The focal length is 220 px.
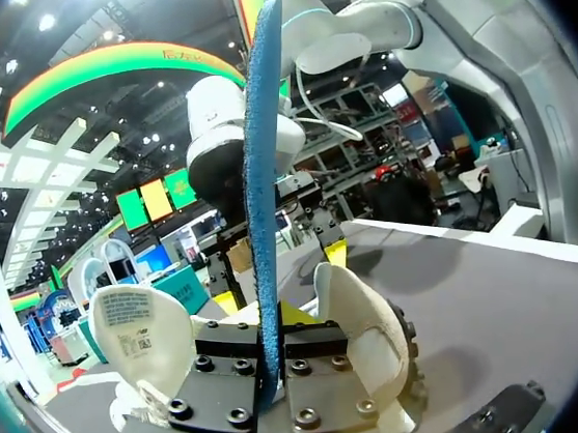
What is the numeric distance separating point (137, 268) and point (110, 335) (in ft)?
22.693

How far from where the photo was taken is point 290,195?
194mm

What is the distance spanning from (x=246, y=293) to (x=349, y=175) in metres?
2.029

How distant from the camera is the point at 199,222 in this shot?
6.723 m

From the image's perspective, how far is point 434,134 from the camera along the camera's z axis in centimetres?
432.2

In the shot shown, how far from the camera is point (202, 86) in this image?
0.288 m

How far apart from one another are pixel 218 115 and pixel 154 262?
7030 mm

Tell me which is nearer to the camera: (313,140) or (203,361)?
(203,361)

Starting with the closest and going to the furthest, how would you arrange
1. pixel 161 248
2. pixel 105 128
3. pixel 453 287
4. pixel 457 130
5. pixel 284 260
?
pixel 453 287
pixel 284 260
pixel 457 130
pixel 105 128
pixel 161 248

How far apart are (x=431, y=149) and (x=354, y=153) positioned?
12.252 ft

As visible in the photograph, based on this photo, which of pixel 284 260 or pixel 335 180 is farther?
pixel 335 180

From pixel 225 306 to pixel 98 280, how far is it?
21.753 ft

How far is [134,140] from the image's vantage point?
16.897 feet

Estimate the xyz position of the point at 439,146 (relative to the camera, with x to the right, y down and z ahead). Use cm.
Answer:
(369.1, -172.3, 425.5)

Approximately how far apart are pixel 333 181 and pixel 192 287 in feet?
6.485

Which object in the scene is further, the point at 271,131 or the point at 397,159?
the point at 397,159

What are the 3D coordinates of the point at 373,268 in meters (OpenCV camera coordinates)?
(0.150, 0.092, 0.364)

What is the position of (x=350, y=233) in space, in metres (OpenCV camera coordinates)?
(0.204, 0.056, 0.713)

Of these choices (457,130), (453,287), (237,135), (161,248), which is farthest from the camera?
(161,248)

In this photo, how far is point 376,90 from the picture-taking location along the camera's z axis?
2.256 meters

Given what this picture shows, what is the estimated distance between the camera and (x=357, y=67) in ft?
18.226

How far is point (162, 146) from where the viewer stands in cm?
620.1

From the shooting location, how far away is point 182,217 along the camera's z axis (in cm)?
669.0
